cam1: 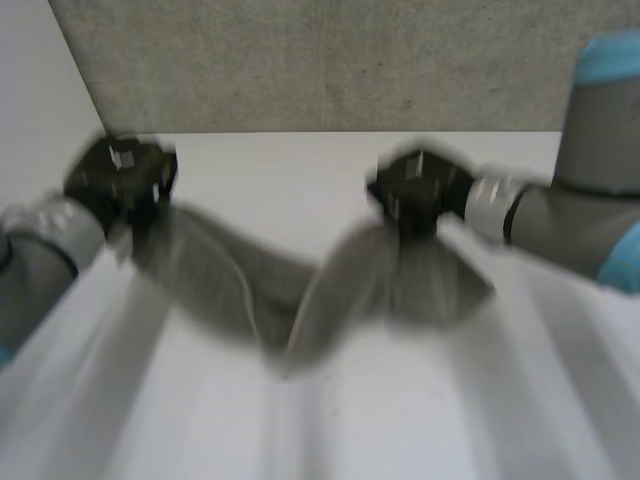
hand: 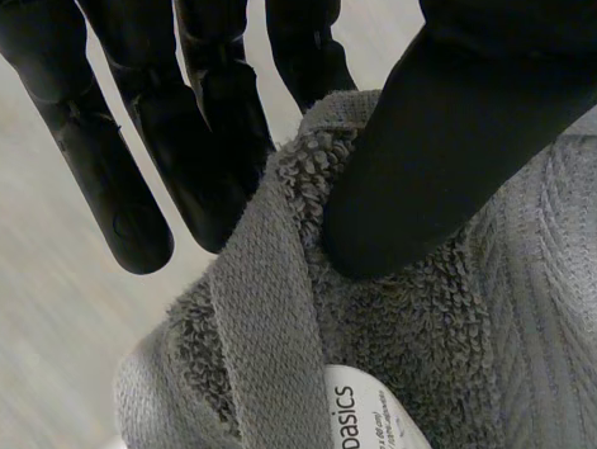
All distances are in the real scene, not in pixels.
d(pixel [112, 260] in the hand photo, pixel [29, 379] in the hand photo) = 7 in
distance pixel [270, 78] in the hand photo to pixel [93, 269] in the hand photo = 13 in
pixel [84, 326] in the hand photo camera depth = 24 in
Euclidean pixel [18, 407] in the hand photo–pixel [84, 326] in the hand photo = 5 in
